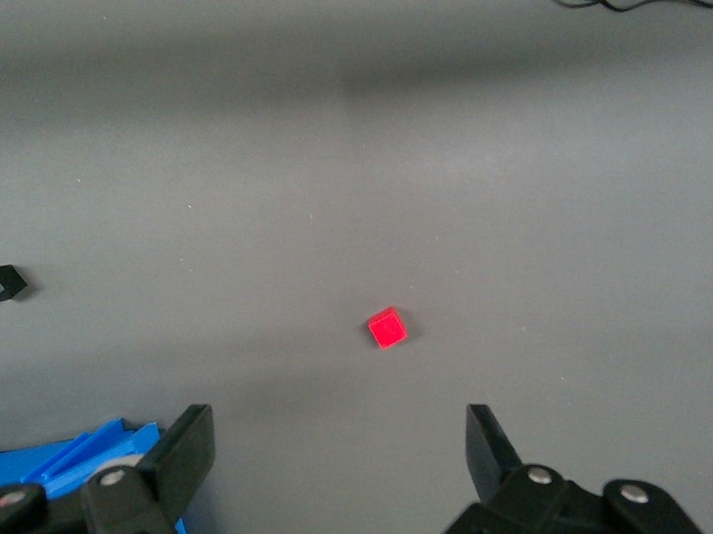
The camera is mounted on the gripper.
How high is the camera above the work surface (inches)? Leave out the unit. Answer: 21.6
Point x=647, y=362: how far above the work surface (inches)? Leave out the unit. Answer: 0.0
